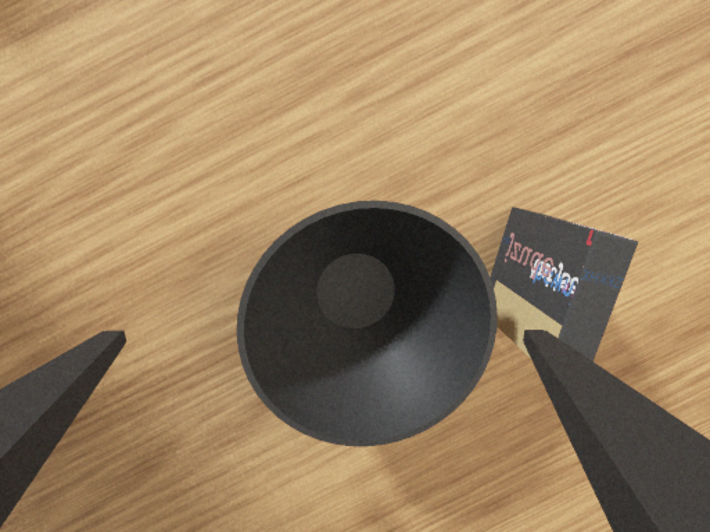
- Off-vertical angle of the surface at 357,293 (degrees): 90°
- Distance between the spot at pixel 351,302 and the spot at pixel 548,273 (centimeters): 8 cm
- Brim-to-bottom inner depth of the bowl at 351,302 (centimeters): 4 cm
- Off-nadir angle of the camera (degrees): 16°
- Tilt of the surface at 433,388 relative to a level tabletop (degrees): 65°
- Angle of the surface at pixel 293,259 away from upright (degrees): 29°
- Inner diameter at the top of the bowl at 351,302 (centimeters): 8 cm
